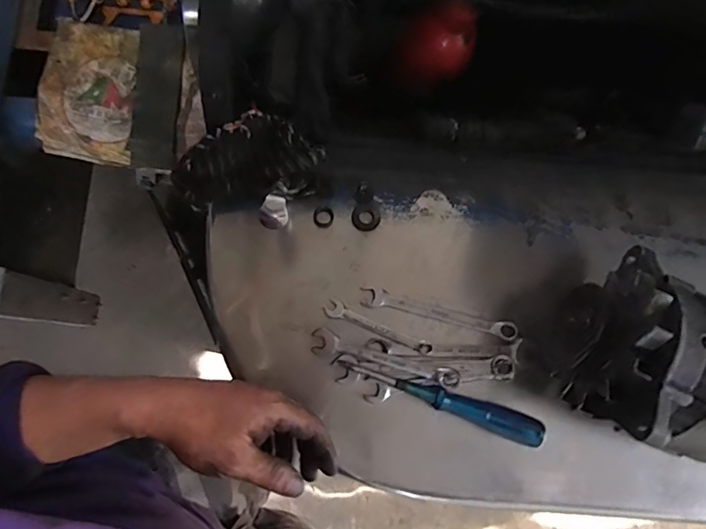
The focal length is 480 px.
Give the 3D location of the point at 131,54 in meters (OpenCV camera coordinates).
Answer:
(-0.393, -0.373, 0.815)

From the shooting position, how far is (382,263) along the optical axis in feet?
1.610

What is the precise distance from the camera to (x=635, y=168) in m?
0.557

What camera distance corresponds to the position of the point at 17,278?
747 mm

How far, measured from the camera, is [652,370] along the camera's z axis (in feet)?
1.239

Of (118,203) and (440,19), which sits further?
(118,203)

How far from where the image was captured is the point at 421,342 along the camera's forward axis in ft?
1.541

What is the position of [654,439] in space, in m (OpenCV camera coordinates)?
(0.212, 0.124, 0.360)

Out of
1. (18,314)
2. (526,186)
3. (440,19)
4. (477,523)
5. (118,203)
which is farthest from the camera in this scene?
(477,523)

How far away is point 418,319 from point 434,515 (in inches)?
42.90

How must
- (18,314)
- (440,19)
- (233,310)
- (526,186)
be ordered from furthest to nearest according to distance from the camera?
(18,314)
(440,19)
(526,186)
(233,310)

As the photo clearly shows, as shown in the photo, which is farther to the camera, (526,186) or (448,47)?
(448,47)

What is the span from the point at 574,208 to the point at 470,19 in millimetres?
270

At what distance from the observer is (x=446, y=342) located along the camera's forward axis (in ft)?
1.573

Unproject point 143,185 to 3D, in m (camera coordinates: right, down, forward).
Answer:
(-0.444, -0.168, 0.975)

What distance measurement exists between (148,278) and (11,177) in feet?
1.768

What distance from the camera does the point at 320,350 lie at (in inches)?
18.27

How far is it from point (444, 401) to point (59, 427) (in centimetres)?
32.1

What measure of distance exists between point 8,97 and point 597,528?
172.5 cm

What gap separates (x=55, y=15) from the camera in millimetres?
850

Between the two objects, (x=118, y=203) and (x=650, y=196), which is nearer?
(x=650, y=196)

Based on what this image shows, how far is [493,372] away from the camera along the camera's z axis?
473 mm

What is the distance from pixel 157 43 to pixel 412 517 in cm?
130.2
